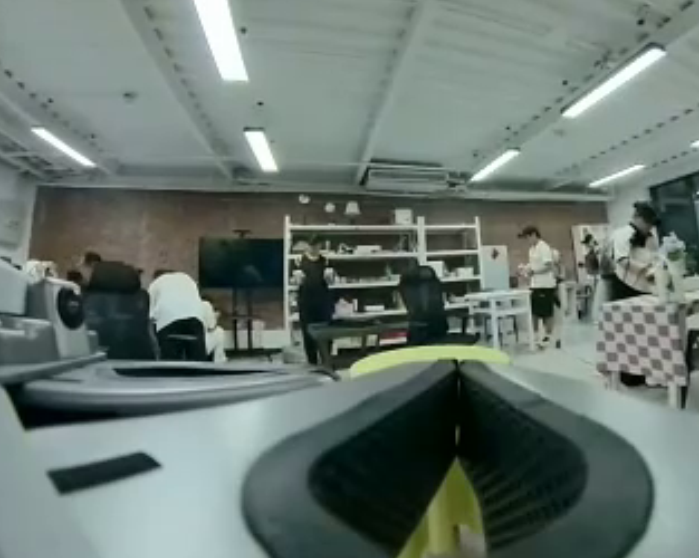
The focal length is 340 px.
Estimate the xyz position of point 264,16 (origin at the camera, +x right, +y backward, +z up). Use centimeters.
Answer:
(-75.0, -206.9, 182.3)

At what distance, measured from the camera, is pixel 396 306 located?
516.7 centimetres

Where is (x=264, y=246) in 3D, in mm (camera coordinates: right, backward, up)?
(-1249, -5141, 449)

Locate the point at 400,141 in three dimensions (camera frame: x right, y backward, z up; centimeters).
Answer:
(61.4, -418.1, 180.0)

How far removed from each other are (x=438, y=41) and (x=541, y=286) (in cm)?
306.3

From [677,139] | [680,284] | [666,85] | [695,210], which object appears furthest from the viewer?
[695,210]

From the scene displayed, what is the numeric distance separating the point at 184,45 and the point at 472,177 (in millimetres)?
3994

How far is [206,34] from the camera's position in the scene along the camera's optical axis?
5.673ft

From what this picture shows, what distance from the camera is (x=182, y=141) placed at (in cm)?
419.8

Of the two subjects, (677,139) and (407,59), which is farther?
(677,139)

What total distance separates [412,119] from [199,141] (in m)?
2.743

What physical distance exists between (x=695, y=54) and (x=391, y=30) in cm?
288.5

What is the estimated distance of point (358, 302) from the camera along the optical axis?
16.916ft

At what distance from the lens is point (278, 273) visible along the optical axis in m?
5.141

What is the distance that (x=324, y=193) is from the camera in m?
5.206

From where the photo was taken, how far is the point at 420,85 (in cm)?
285.3

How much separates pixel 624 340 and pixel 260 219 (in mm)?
4859

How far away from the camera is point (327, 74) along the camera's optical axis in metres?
2.767

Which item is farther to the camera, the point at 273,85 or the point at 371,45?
the point at 273,85

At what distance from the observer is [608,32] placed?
5.339 feet

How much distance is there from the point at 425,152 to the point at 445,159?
0.415m

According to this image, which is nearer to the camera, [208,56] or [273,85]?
[208,56]

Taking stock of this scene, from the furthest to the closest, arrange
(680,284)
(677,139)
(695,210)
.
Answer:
(695,210) → (677,139) → (680,284)
